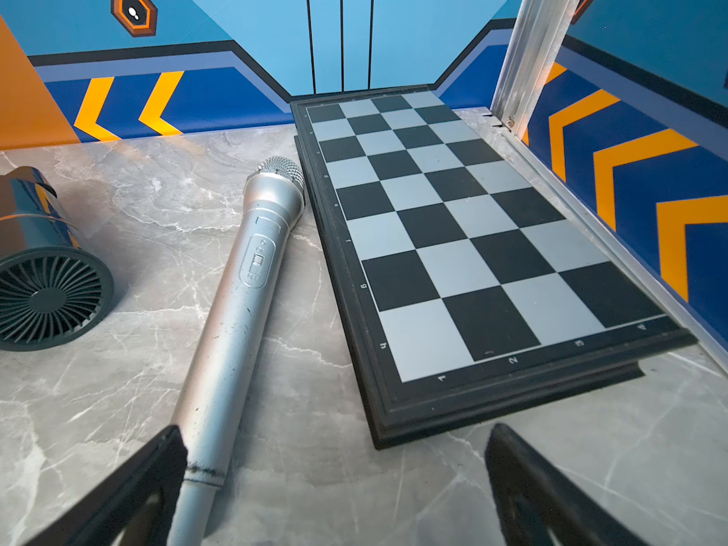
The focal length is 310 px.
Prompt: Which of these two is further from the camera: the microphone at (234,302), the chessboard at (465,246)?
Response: In this photo, of the microphone at (234,302) and the chessboard at (465,246), the more distant one is the chessboard.

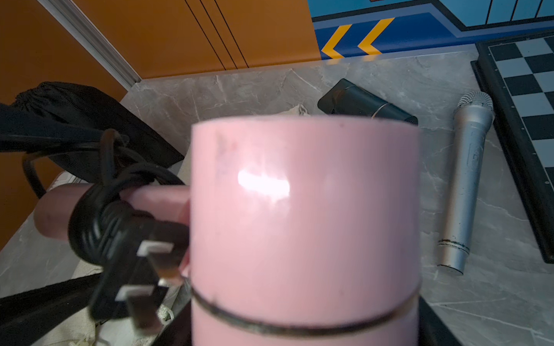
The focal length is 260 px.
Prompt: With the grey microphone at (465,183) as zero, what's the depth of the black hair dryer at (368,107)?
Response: In this image, the black hair dryer at (368,107) is behind the grey microphone at (465,183) by roughly 7.1 cm.

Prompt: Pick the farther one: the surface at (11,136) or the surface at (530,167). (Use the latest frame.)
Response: Comparing how far the surface at (11,136) and the surface at (530,167) are from the camera, the farther is the surface at (530,167).

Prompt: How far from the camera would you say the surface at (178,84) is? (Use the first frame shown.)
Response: The surface at (178,84) has a depth from the camera of 35.5 cm.

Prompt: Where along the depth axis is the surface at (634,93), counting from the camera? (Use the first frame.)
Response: From the lens, the surface at (634,93) is about 30.0 cm away.

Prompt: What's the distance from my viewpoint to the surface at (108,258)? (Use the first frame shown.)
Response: The range from the camera to the surface at (108,258) is 22.6 cm.

